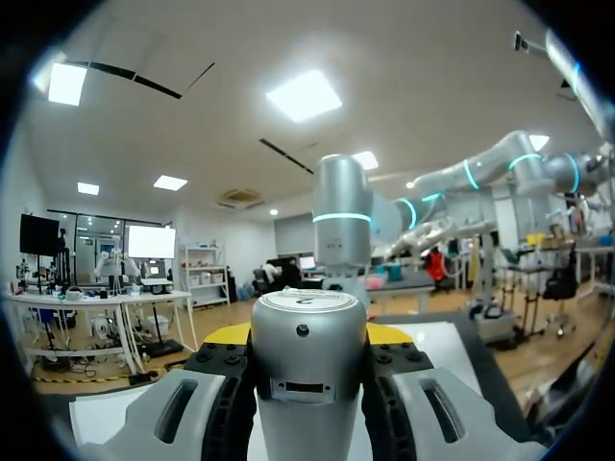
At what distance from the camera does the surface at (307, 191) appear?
15.0 feet.
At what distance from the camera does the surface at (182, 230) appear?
14.0 feet.
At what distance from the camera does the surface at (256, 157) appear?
9.4 feet.
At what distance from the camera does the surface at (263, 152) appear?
9.1 feet.
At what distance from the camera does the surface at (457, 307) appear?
8.1 feet.
